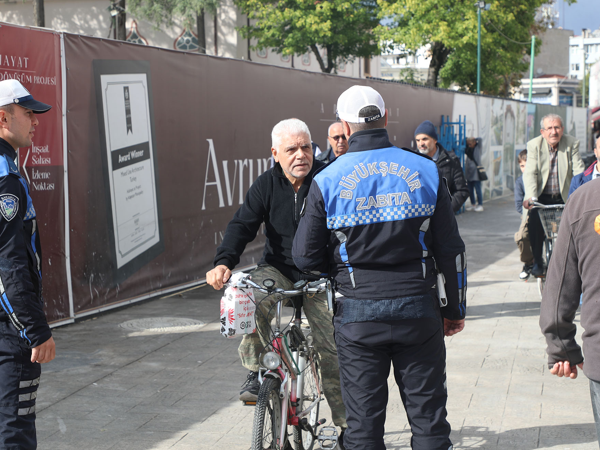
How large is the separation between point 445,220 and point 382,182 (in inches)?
13.6

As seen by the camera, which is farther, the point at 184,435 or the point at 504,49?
the point at 504,49

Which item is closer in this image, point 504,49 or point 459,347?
point 459,347

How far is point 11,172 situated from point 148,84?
5452 mm

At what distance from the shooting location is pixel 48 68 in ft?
23.0

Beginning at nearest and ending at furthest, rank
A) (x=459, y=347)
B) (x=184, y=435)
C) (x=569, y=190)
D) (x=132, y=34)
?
(x=184, y=435), (x=459, y=347), (x=569, y=190), (x=132, y=34)

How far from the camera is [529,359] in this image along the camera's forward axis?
6313 mm

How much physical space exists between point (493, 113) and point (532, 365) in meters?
17.2

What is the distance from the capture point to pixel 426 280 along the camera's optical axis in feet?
10.4

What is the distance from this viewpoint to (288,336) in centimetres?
395

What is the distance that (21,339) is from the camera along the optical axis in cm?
316

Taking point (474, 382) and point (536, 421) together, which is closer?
point (536, 421)

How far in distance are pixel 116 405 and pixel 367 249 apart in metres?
2.90

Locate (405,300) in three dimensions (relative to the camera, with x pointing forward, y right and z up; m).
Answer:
(3.10, 0.43, -0.31)

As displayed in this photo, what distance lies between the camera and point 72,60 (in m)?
7.32

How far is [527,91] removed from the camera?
7263 cm

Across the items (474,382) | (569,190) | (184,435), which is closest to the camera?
(184,435)

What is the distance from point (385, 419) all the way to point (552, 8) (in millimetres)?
54004

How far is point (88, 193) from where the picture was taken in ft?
24.9

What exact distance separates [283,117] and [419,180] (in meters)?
8.00

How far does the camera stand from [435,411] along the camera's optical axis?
3.15 metres

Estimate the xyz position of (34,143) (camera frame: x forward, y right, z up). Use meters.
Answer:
(6.89, -2.44, 0.75)

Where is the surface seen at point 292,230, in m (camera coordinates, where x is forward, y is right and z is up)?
(4.09, -0.04, -0.03)
